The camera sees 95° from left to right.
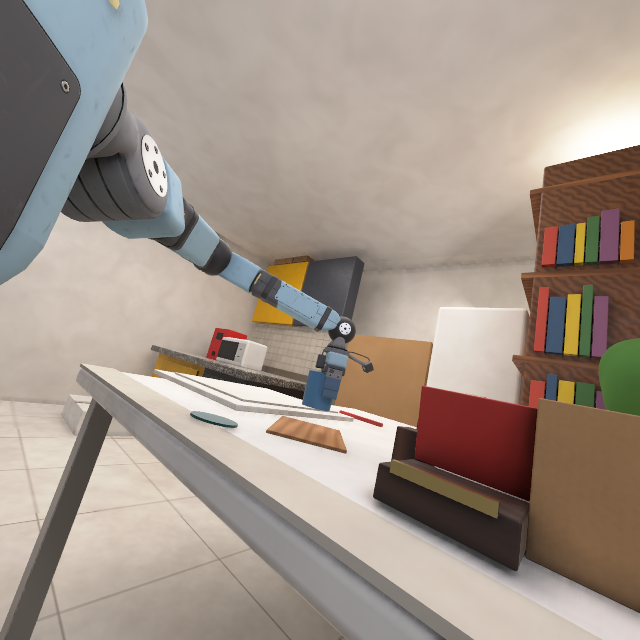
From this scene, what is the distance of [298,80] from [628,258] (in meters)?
2.003

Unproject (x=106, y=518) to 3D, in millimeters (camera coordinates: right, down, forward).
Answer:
(-1078, 1003, 1465)

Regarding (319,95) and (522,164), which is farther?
(522,164)

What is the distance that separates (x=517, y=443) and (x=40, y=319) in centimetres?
411.1

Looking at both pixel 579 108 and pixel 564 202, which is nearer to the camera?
pixel 564 202

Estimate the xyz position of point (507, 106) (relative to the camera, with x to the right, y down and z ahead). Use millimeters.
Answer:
(1096, -1248, 1695)

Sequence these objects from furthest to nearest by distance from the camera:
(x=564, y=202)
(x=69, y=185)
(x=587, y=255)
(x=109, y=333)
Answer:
(x=109, y=333), (x=564, y=202), (x=587, y=255), (x=69, y=185)

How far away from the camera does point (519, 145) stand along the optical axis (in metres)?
1.909

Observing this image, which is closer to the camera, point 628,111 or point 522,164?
point 628,111

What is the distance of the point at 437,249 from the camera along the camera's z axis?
3386 mm

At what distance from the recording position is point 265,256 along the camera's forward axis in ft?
16.092

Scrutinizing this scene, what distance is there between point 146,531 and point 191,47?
277.2 centimetres

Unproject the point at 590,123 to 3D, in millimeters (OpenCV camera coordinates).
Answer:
(1563, -1135, 1676)

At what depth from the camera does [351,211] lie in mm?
3069

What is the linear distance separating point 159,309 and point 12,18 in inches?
165.67

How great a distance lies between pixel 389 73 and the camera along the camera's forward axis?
167.6cm

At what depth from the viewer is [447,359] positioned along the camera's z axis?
211.9 cm

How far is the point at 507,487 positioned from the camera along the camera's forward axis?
39.2cm

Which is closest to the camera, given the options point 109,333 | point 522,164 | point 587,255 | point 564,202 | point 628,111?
point 587,255

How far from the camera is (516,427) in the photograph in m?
0.395

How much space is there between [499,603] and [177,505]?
79.88 inches

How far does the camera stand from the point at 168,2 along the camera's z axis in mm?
1597

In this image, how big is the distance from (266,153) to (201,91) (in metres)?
0.621
